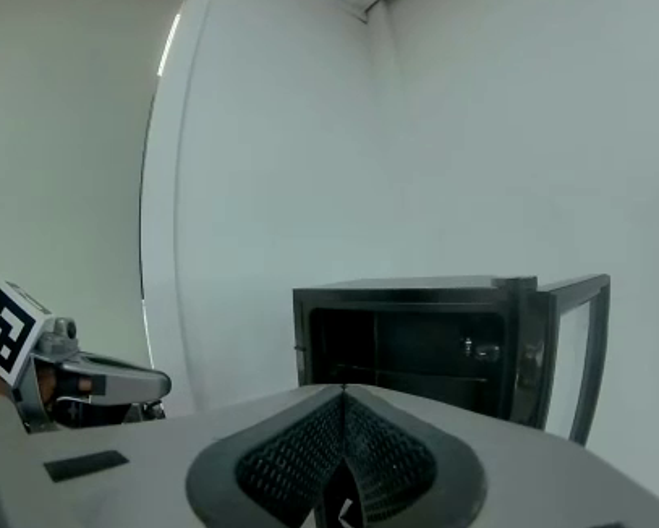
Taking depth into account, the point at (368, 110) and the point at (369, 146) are 21 cm apart.
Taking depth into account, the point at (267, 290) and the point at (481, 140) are 99 cm apart.
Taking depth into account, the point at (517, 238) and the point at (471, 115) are 53 cm apart.
